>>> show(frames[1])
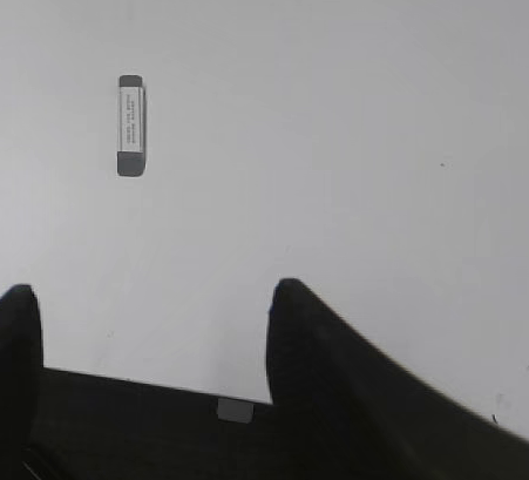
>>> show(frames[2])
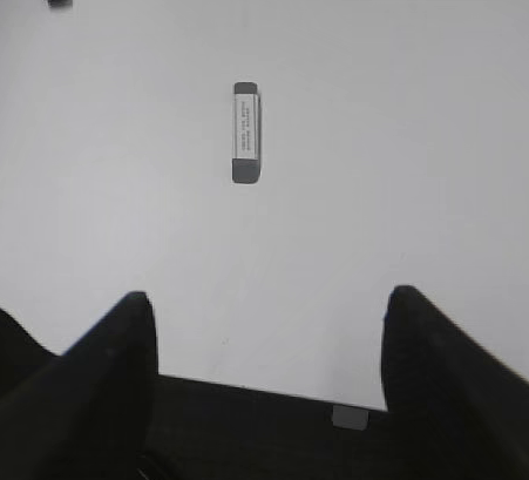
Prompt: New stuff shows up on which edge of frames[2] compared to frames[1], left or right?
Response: left

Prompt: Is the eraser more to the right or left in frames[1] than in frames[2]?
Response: left

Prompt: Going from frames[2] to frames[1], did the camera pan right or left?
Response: right

